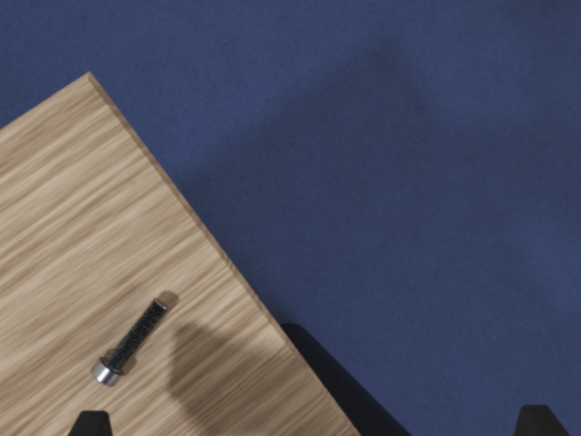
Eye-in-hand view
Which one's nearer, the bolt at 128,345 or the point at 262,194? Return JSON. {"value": "bolt at 128,345"}
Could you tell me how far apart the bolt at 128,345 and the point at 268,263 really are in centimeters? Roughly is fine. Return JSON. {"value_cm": 77}
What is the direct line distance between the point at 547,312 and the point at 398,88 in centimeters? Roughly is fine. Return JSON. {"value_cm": 54}
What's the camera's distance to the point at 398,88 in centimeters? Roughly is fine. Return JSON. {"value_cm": 97}
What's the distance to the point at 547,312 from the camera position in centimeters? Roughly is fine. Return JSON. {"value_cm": 108}
